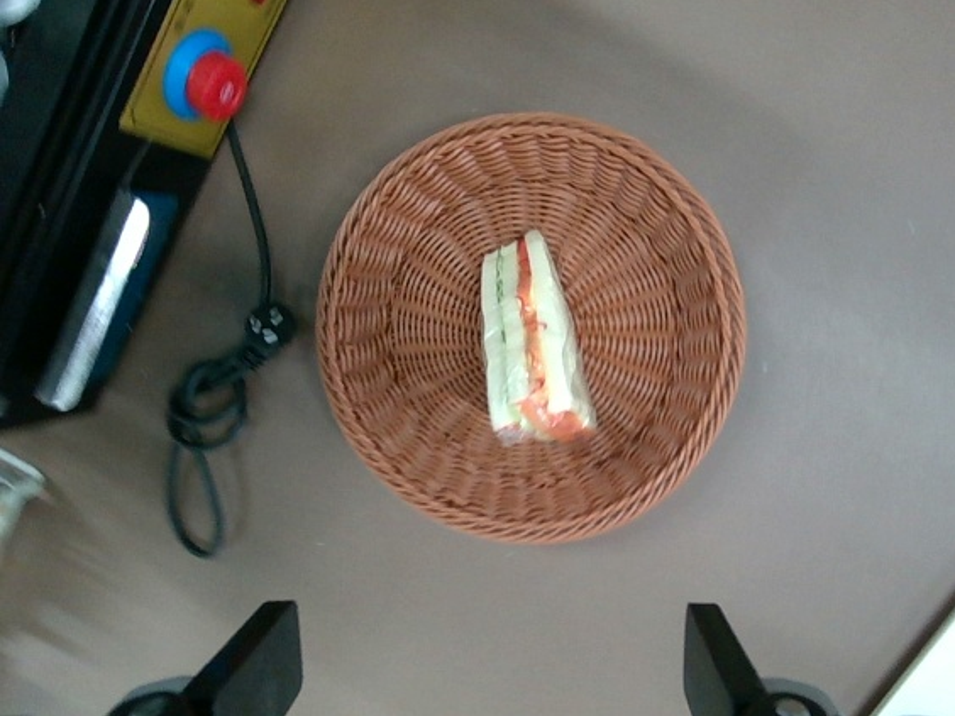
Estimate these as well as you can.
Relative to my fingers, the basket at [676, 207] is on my right.
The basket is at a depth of 0.425 m.
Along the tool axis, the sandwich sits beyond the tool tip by 0.248 m.
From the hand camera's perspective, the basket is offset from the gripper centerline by 0.133 m up.
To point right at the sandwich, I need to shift 0.007 m to the right and 0.050 m up.
